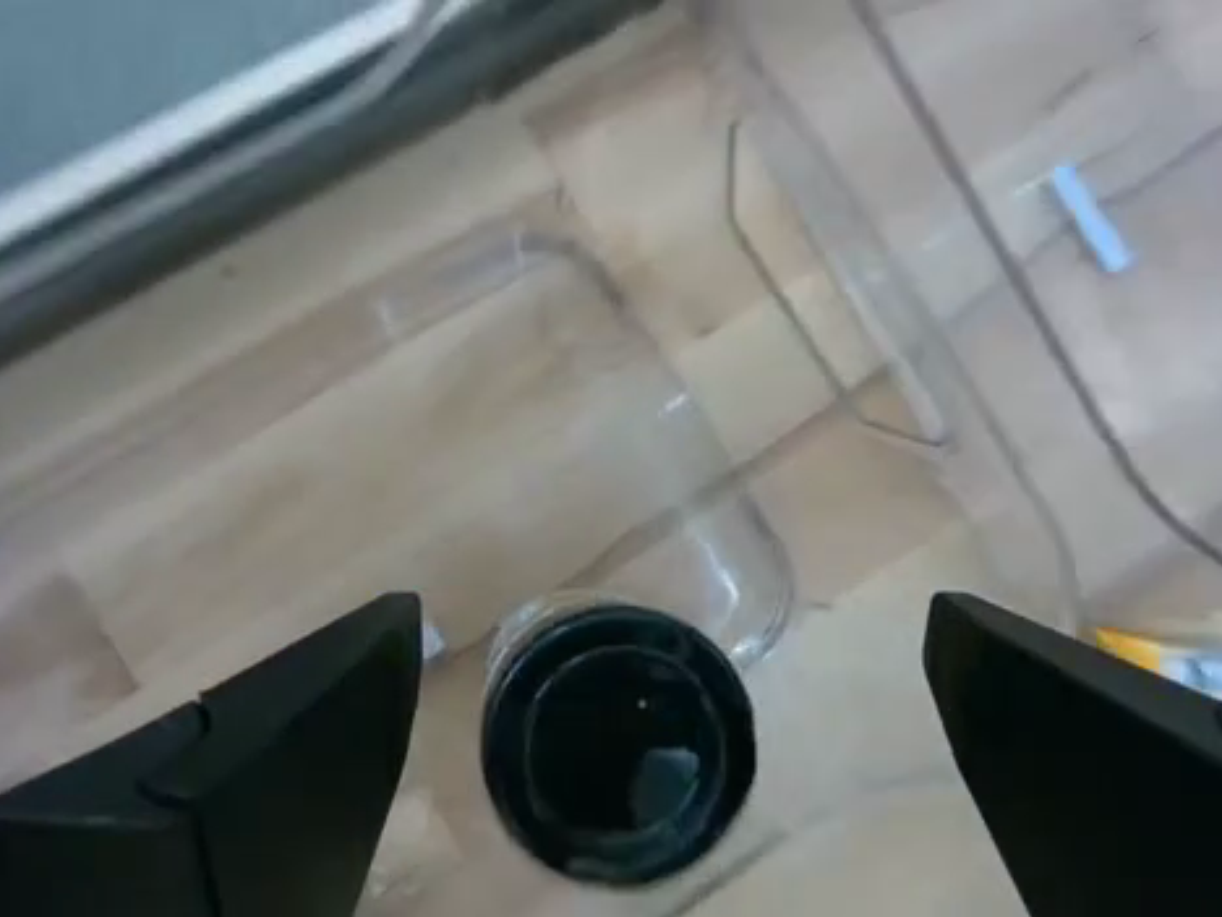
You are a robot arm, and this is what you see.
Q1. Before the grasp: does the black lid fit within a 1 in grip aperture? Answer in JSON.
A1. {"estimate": false}

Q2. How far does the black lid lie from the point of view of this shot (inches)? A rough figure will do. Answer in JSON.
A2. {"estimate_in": 5}

